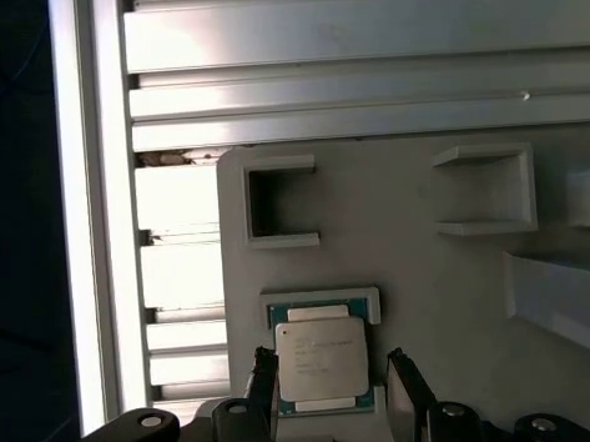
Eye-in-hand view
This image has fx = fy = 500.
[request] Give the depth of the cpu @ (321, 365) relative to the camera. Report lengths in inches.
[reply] It's 9.2 inches away.
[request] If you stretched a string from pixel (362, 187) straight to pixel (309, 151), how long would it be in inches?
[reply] Close to 1.2 inches.
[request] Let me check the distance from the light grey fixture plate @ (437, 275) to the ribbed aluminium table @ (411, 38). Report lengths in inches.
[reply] Straight line: 4.8 inches.
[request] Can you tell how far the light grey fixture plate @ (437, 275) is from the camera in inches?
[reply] Its depth is about 9.7 inches.
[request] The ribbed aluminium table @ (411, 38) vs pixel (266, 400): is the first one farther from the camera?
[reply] yes
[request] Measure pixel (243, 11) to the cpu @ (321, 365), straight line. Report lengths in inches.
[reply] 7.0 inches
